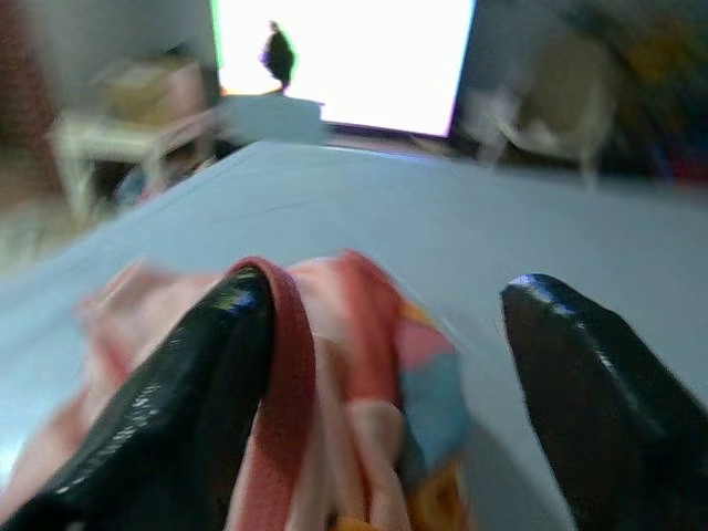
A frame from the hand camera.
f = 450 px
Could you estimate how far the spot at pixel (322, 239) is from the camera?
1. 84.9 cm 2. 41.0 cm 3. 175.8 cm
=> 2. 41.0 cm
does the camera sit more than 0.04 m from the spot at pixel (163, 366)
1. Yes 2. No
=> 1. Yes
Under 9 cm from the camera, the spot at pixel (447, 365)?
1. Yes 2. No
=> 2. No
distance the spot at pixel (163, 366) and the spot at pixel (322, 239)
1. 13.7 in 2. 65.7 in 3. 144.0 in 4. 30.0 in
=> 1. 13.7 in
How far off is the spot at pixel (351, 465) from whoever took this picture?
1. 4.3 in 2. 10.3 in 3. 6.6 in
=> 1. 4.3 in
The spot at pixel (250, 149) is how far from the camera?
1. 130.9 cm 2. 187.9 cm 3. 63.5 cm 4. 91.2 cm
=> 3. 63.5 cm
